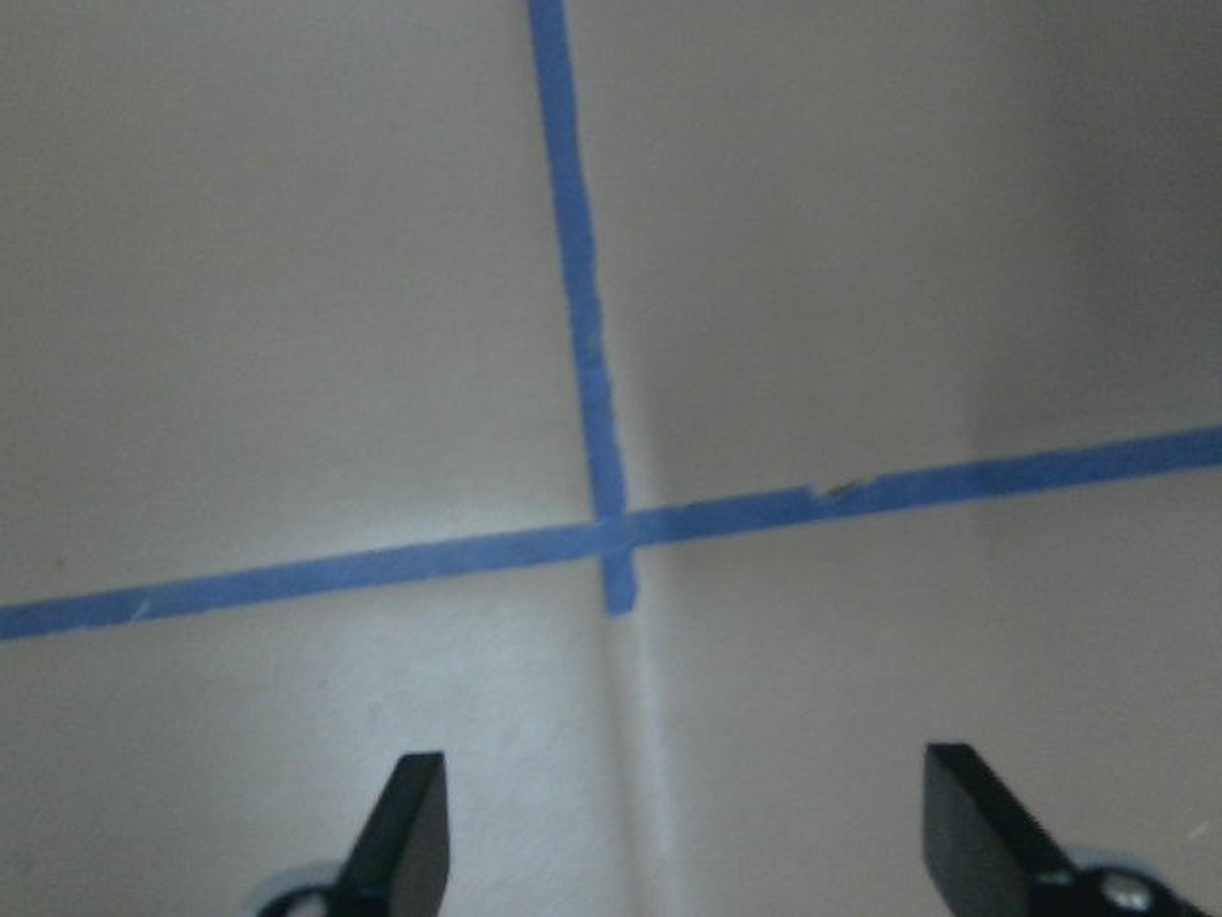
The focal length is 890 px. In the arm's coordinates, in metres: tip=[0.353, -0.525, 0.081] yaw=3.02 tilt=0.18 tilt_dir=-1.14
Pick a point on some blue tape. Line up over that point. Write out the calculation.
Blue tape: pixel (554, 67)
Spot straight below the gripper: (689, 679)
Gap right in the image ≈ -0.033 m
Gap up in the image ≈ 0.168 m
Image right, in the arm's axes = (cos(yaw), sin(yaw)) = (cos(3.02), sin(3.02)) = (-0.993, 0.121)
Image up, in the arm's axes = (-sin(yaw), cos(yaw)) = (-0.121, -0.993)
Move = gap right × image right + gap up × image up = -0.033 × (-0.993, 0.121) + 0.168 × (-0.121, -0.993) = (0.012, -0.171) m
Goal = tip + move = (0.353, -0.525) + (0.012, -0.171) = (0.365, -0.696) m
Length of the move = √(0.012² + (-0.171)²) = 0.171 m
Lined up already (within 0.02 m)? 0.171 ≥ 0.02, so no
